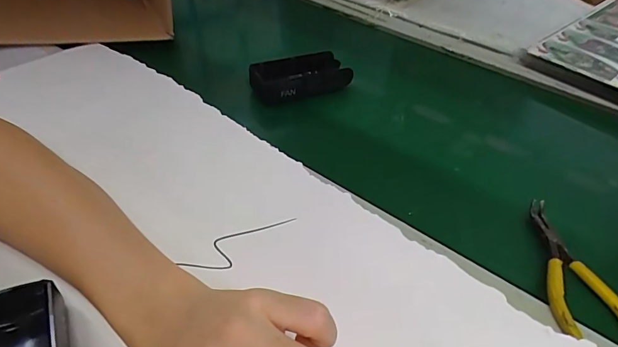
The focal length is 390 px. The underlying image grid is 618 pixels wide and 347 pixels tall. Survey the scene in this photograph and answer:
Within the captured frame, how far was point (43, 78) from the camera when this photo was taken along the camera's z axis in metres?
0.40

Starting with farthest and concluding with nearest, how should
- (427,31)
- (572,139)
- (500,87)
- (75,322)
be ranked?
(427,31), (500,87), (572,139), (75,322)

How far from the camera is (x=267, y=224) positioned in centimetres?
26.6

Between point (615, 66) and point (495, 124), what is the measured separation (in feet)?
0.69

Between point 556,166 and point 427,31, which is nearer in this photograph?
point 556,166

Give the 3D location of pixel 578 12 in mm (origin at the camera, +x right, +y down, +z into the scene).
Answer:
(405, -240, 610)

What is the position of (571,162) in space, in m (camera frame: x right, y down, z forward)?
(0.244, -0.009, 0.367)

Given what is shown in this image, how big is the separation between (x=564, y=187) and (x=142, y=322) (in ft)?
1.14

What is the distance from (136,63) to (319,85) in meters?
0.19

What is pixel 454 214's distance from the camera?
0.36 meters

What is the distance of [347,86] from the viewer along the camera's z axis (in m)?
0.43

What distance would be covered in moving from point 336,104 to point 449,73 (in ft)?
0.49

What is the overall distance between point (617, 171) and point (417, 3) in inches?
14.78

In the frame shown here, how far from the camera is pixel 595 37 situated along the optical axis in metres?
0.55

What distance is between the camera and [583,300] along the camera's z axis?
10.26 inches

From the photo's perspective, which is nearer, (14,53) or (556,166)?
(556,166)

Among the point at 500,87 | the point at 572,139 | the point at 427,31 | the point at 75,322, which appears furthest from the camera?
the point at 427,31

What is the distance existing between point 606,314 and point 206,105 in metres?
0.34

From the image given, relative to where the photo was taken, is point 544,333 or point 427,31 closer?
point 544,333

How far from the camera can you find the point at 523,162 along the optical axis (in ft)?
1.19

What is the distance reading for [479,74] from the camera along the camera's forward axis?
0.47 metres

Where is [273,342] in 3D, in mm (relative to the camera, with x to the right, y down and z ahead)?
(-14, 67, 149)
